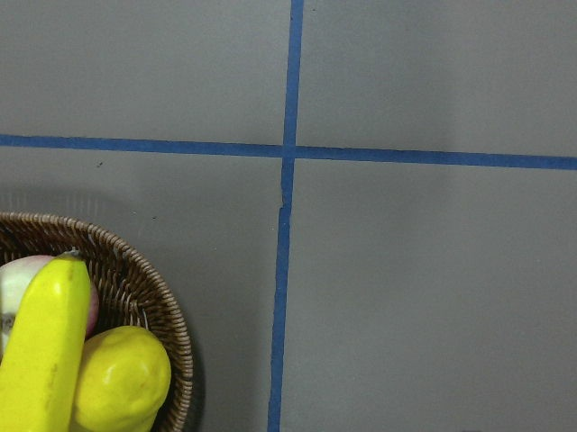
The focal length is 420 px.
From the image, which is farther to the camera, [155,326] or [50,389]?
[155,326]

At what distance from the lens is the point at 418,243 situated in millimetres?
337

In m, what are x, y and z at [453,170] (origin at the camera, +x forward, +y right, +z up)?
(0.334, 0.131, 0.035)

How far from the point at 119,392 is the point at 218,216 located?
14.7cm

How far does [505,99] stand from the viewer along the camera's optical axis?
1.084 ft

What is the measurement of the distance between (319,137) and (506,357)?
0.233m

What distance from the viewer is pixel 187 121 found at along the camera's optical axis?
34.7 cm

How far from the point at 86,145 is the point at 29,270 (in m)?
0.118

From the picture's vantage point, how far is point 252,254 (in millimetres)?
345

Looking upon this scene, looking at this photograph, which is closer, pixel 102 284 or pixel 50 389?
pixel 50 389

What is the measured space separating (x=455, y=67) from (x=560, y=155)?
108 mm

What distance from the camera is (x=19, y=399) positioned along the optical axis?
0.787 ft

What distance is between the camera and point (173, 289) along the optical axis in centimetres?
34.8

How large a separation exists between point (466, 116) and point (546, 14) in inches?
3.99

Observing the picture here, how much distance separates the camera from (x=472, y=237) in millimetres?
334

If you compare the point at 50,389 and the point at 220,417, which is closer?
the point at 50,389

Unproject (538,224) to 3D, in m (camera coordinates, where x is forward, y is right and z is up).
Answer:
(0.330, 0.198, -0.008)

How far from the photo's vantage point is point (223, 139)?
345 millimetres

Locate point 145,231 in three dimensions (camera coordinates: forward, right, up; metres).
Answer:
(0.350, -0.121, -0.014)

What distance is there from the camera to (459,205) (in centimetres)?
33.4

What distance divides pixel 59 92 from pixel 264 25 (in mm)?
183
